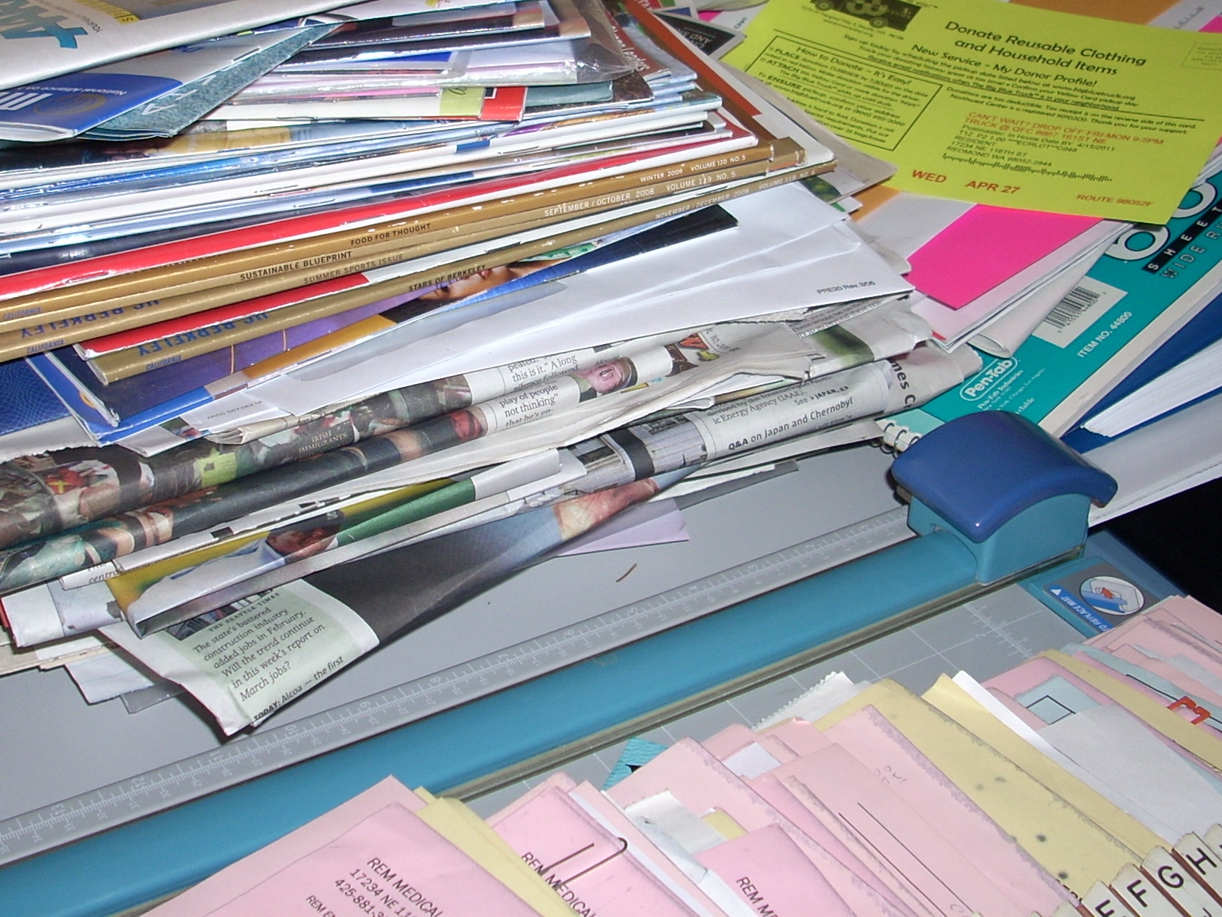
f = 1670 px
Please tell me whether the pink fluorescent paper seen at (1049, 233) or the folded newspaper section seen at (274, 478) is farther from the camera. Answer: The pink fluorescent paper
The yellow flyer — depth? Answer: 74.4 cm
